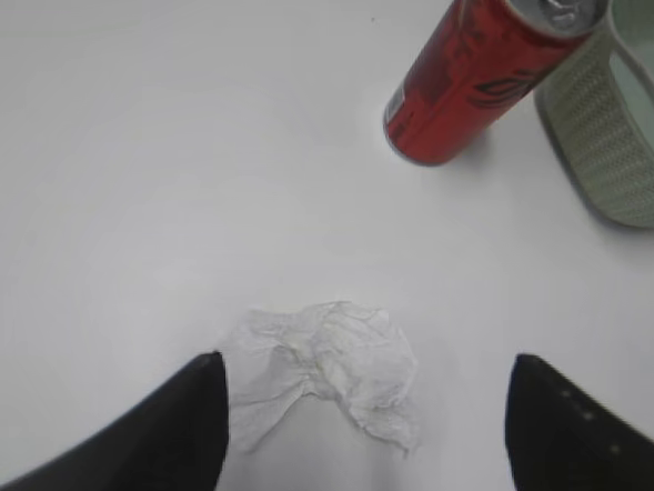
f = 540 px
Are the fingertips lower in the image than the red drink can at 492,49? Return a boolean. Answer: True.
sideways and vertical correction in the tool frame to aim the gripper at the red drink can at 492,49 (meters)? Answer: You'd move 0.053 meters right and 0.071 meters up.
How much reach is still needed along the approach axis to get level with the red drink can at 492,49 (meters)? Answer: Around 0.142 meters forward.
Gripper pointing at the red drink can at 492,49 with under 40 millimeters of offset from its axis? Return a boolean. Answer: False
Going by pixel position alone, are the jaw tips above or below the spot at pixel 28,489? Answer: In the frame, the jaw tips are above the spot at pixel 28,489.
